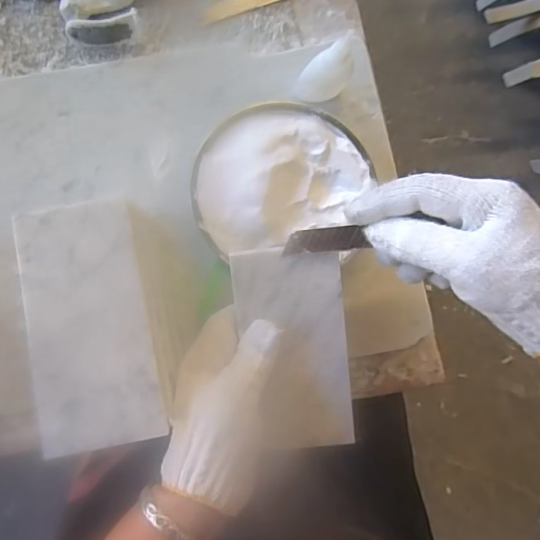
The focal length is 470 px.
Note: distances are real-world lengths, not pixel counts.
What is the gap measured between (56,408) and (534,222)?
0.297 meters

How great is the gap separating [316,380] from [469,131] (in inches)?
49.03

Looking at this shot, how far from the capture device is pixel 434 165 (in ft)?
4.507

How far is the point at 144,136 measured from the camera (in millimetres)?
408

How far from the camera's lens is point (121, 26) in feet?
1.312

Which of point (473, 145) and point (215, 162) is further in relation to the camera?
point (473, 145)

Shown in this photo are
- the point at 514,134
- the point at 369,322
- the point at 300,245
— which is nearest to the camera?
the point at 300,245

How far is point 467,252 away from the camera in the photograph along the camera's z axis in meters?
0.287

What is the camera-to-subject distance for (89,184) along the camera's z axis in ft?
1.305

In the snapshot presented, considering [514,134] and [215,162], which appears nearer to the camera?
[215,162]

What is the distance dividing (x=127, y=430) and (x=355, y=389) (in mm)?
220

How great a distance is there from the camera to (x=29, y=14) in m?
0.408

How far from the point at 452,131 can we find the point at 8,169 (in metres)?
1.282

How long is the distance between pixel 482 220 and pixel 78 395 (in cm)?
26.0

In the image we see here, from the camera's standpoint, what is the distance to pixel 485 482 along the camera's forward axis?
4.150 ft

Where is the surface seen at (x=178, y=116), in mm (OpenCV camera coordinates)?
(-86, -143, 413)

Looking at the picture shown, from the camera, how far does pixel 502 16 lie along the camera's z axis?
48.39 inches

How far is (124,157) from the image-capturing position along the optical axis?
15.89 inches

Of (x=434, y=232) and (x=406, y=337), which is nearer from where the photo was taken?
(x=434, y=232)

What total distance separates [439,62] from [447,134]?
214mm

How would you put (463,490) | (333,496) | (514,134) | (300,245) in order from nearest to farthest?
1. (300,245)
2. (333,496)
3. (463,490)
4. (514,134)

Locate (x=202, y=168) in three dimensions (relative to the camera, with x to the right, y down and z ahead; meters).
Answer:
(-0.058, -0.086, 0.378)

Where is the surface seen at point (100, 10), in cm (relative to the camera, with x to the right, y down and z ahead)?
(-16.6, -25.5, 41.2)
